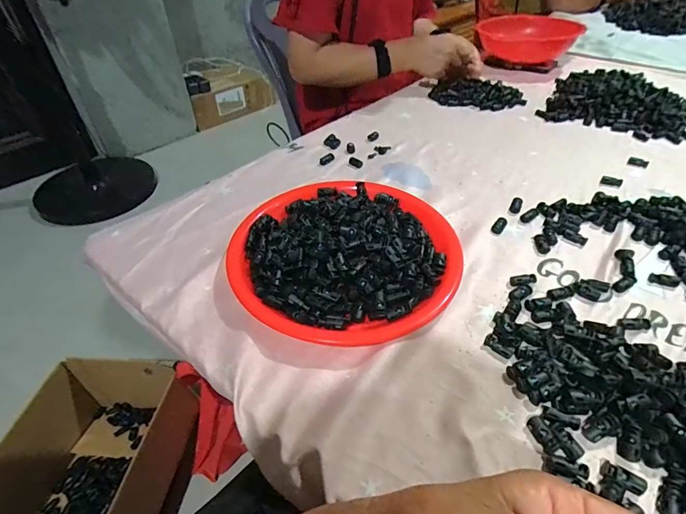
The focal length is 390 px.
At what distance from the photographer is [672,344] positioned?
0.38m

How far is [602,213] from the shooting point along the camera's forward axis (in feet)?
1.67

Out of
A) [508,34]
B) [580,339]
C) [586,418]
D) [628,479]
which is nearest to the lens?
[628,479]

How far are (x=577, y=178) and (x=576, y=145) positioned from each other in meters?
0.11

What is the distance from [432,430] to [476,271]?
192 mm

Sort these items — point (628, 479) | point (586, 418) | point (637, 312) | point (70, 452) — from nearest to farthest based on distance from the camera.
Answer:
point (628, 479), point (586, 418), point (637, 312), point (70, 452)

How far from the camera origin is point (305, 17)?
73.3cm

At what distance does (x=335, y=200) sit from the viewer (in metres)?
0.52

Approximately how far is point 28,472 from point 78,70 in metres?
1.18

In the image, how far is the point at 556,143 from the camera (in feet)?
2.21

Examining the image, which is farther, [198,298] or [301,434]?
[198,298]

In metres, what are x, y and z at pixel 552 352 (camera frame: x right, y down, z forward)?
(0.193, 0.088, 0.360)

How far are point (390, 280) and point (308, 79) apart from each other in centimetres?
55.3

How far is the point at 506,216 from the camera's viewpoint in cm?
52.1

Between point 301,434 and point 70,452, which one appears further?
point 70,452

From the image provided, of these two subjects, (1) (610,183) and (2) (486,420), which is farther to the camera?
(1) (610,183)

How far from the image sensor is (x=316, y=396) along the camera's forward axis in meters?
0.34

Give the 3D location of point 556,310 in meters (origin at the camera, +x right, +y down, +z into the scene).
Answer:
(0.215, 0.054, 0.395)

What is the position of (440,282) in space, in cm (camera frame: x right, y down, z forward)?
(10.3, 2.8, 41.6)

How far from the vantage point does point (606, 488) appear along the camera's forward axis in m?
0.28

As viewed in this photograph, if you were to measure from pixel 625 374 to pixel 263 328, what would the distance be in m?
0.32

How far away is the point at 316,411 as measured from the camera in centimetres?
33.3

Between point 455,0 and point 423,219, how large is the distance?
2074mm
